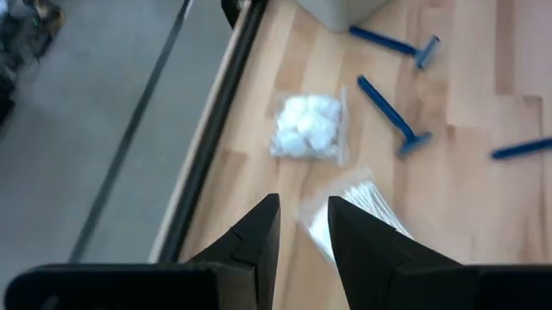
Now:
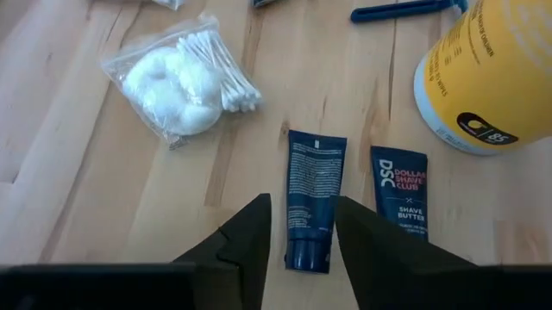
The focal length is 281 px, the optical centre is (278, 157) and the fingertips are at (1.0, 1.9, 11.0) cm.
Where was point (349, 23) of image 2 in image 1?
[490, 159]
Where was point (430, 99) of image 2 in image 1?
out of view
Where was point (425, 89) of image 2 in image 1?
out of view
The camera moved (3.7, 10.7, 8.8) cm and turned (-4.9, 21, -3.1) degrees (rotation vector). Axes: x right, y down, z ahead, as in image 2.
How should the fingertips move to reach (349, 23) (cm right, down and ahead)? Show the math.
In image 1: (490, 159)
Lens distortion: small
With the camera's turn undone = (490, 159) rotated by (4.9, -21, 3.1) degrees = (359, 143)
Parallax in y = 143 − 23 = 120 px
Pixels from centre = 143 − 157 = -14 px
Depth = (focal length × move down − pixels from centre × move ahead) / parallax = (281 × 10.7 − (-14) × 8.8) / 120 = (3006.7 − (-123.2)) / 120 = 3129.9 / 120 = 26.1 cm
Right of the camera ≈ 6.7 cm
Down from the camera ≈ -12.6 cm
From the fingertips = (right, down, depth) − fingertips = (6.7, -12.6, 26.1) − (1.0, 1.9, 11.0) = (5.7, -14.5, 15.1) cm
Between the fingers? no
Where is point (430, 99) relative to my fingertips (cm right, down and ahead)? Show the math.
In image 1: out of view, so can't triangulate
Depth by eye ≈ 21.7 cm
Right of the camera ≈ 11.9 cm
Down from the camera ≈ -4.6 cm
From the fingertips = (right, down, depth) − fingertips = (11.9, -4.6, 21.7) − (1.0, 1.9, 11.0) = (10.9, -6.5, 10.7) cm
Between the fingers? no
